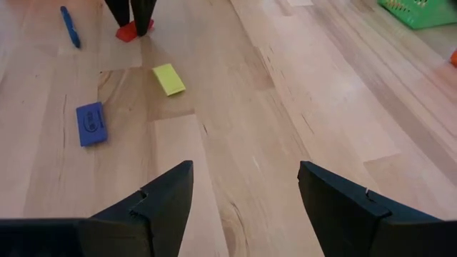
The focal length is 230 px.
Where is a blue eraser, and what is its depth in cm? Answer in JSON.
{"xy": [89, 113], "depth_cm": 21.3}
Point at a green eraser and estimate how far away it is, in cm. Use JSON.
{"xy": [170, 81], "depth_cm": 24.8}
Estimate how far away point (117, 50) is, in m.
0.274
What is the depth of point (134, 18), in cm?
27.3
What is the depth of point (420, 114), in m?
0.253
